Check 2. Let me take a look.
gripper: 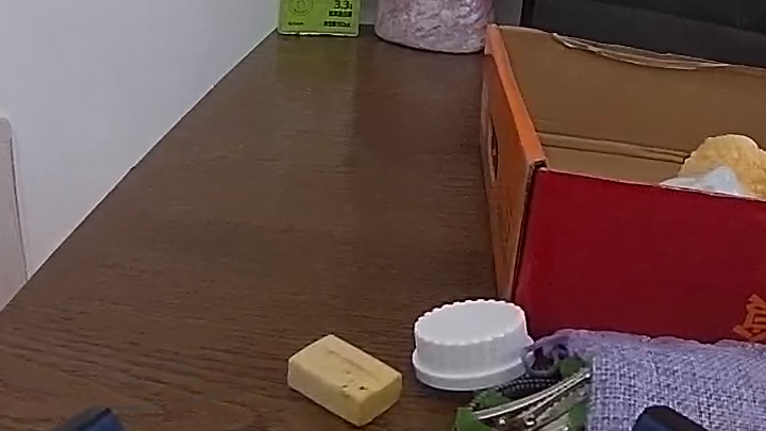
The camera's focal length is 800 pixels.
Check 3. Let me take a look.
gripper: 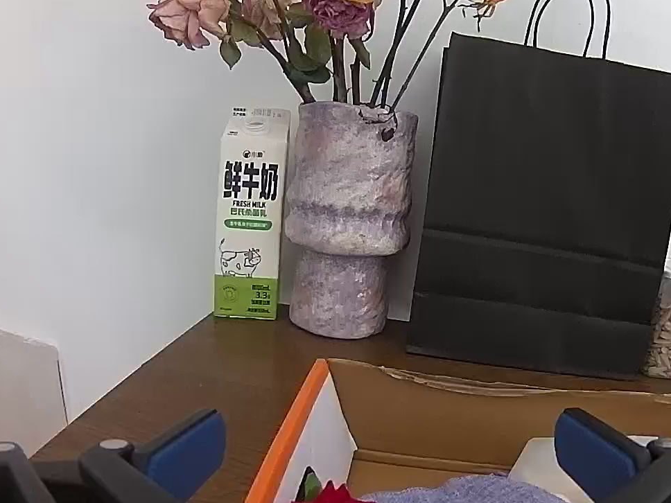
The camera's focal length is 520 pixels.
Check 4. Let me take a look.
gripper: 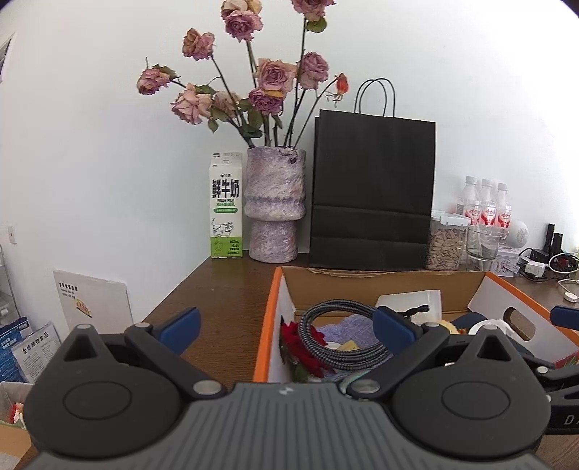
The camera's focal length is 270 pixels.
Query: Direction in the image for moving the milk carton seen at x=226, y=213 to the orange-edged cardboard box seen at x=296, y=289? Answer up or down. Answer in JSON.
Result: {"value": "down"}
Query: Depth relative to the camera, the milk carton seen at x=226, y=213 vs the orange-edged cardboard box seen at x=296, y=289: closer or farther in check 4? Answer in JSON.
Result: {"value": "farther"}
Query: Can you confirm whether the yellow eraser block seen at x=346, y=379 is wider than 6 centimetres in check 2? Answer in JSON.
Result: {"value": false}
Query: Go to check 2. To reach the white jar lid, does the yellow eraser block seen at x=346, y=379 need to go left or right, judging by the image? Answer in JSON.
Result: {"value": "right"}
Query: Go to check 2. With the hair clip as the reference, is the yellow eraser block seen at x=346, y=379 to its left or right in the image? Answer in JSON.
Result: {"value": "left"}
